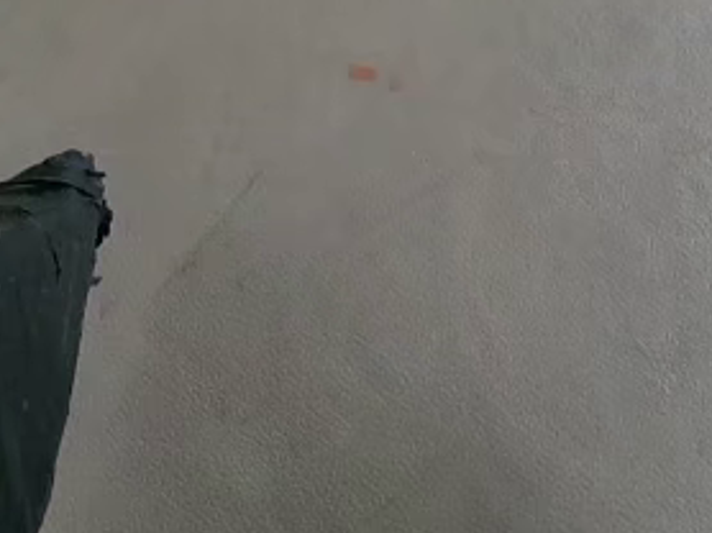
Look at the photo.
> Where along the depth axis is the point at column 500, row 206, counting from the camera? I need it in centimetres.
approximately 14.6 centimetres
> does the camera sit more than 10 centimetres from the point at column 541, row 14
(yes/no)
yes
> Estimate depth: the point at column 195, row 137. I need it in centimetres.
approximately 14.8 centimetres
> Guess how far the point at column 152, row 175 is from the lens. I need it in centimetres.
approximately 14.5 centimetres
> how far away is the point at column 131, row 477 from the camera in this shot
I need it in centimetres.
approximately 12.5 centimetres
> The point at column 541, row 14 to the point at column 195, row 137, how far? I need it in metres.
approximately 0.060 metres
